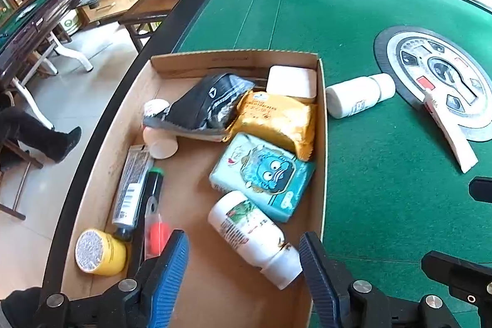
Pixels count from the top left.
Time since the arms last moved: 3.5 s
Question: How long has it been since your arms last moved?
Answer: It has been 3.5 seconds since my arms last moved.

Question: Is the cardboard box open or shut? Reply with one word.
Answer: Open

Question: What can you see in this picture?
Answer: A cardboard box of assorted packets, bottles and other small items sits on a green table in front of two gripper arms, with a white bottle lying outside it.

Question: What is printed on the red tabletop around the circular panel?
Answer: The tabletop is green, not red.

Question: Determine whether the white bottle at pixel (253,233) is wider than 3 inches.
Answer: Nope.

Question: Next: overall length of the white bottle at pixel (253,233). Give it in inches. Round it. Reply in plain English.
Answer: At full length, the white bottle at pixel (253,233) measures close to 3 inches.

